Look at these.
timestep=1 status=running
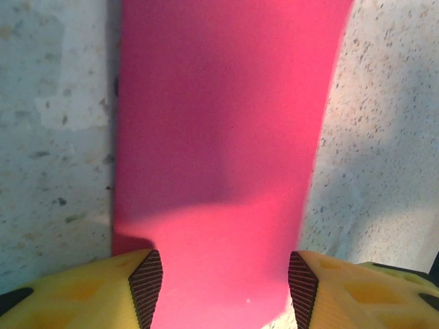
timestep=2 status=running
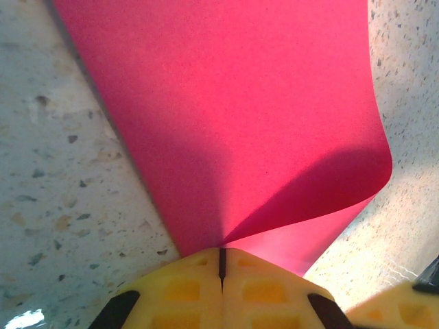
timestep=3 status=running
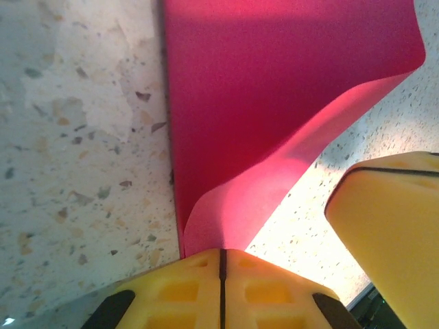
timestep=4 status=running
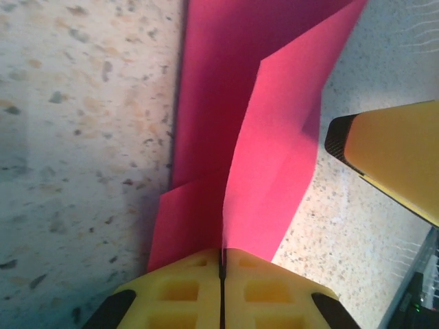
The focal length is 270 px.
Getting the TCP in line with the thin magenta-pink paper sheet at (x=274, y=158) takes 2 cm to the right and 3 cm up.
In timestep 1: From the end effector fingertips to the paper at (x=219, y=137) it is 4 cm.
